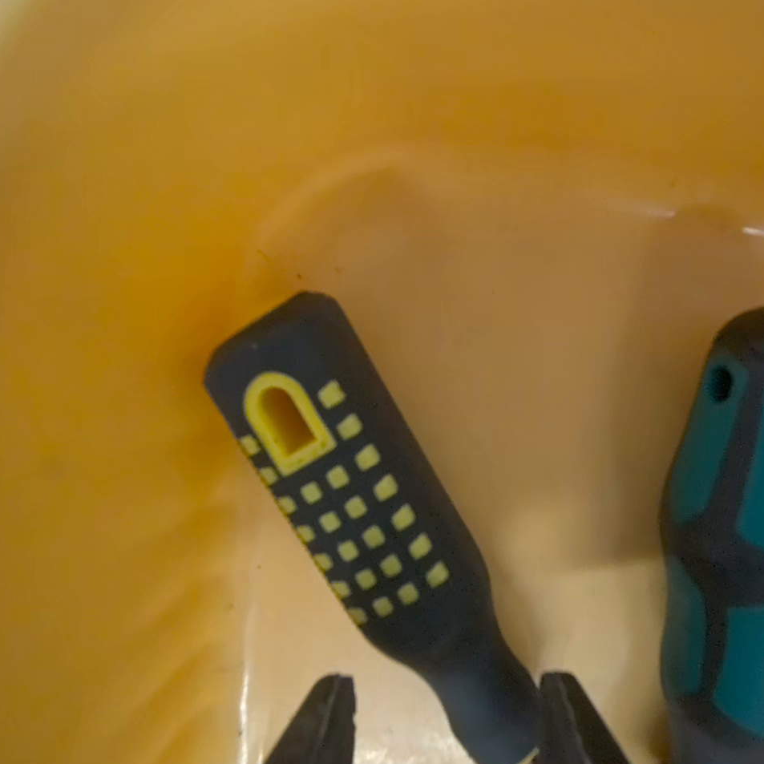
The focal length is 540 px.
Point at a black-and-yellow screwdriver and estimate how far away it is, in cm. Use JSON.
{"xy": [293, 382], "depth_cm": 8.5}
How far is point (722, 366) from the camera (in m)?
0.085
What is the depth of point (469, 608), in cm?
9.3
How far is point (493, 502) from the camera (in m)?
0.114
